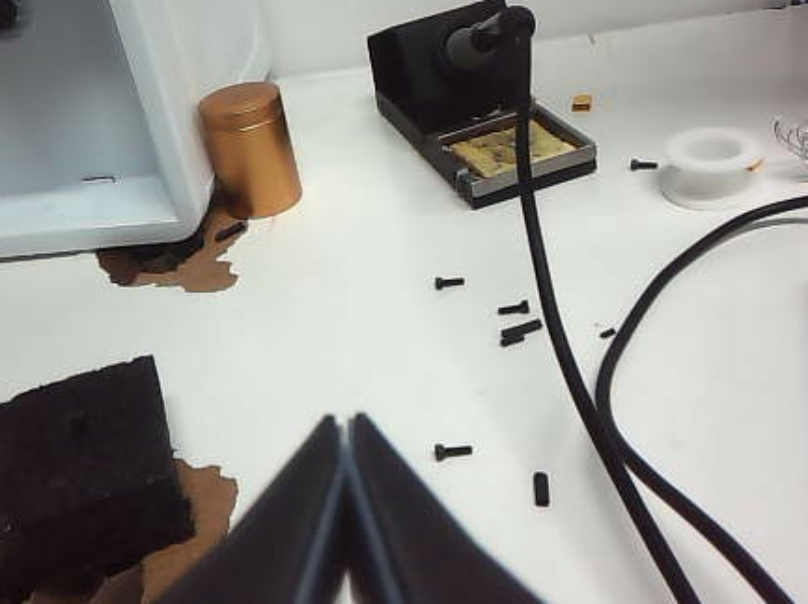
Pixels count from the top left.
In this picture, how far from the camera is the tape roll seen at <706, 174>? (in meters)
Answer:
0.402
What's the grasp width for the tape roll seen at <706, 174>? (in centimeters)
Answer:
4.0
